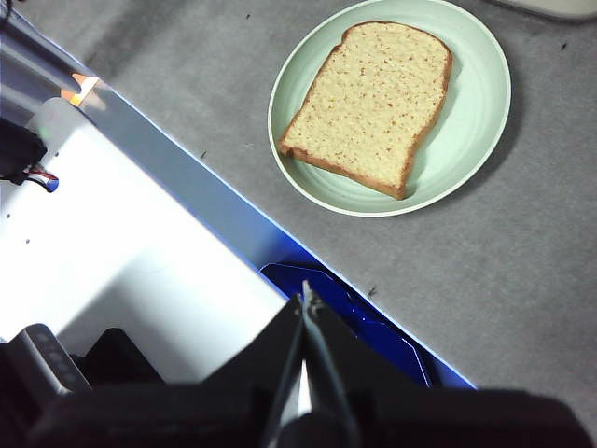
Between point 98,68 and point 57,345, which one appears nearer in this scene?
point 57,345

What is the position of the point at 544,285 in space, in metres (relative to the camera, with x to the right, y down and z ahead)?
(0.168, 0.044, 0.299)

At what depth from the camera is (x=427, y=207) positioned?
0.340m

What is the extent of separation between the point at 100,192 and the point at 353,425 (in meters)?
0.450

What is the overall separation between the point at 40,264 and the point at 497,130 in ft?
1.531

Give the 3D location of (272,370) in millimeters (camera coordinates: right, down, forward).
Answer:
(-7, 29, 84)

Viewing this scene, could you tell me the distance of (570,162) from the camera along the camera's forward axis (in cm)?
31.2

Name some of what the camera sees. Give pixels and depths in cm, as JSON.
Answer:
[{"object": "bread", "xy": [368, 104], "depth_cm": 35.4}]

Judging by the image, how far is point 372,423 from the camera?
6.1 centimetres

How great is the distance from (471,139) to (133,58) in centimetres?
38.3

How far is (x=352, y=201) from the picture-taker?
1.147ft

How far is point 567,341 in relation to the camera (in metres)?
0.287

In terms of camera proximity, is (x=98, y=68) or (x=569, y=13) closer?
(x=569, y=13)

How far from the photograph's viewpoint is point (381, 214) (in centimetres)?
32.5

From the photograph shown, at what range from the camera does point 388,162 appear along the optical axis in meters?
0.335

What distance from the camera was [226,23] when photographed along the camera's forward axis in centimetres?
45.4

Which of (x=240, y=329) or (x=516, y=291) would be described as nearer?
(x=516, y=291)

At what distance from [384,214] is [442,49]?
0.149 meters
